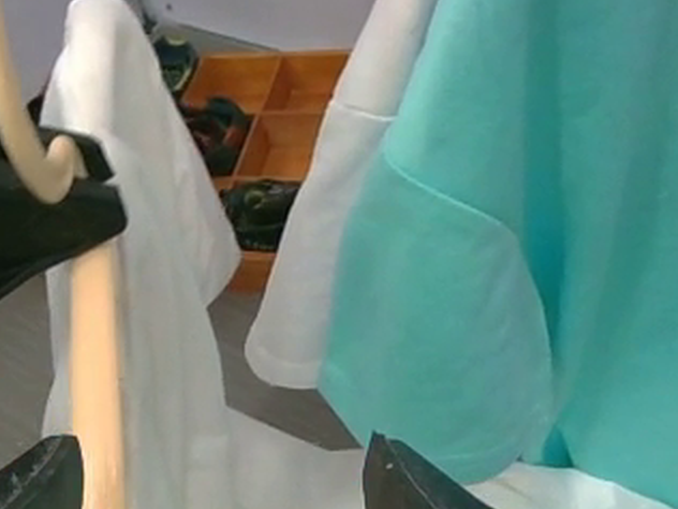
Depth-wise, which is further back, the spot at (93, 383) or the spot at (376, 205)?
The spot at (376, 205).
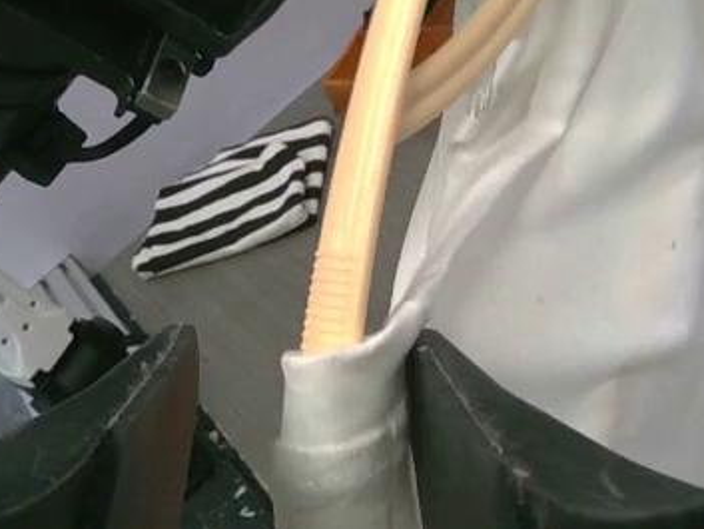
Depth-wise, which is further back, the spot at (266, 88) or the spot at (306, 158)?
The spot at (266, 88).
